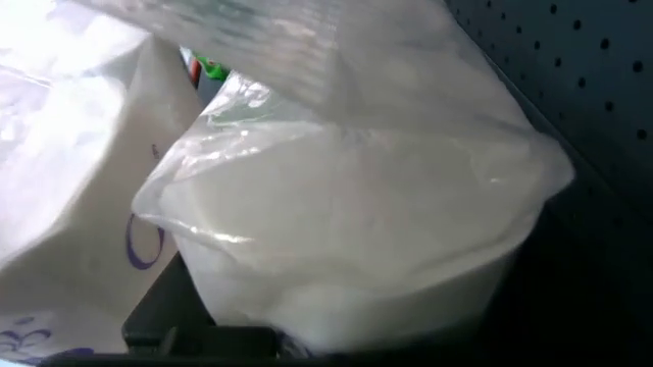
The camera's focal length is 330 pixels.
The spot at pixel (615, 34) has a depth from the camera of 19 cm.
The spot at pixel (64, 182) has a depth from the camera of 9 cm.
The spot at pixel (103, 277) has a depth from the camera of 10 cm.
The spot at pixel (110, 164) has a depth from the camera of 10 cm.
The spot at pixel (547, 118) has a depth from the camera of 24 cm.
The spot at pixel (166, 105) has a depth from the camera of 13 cm.
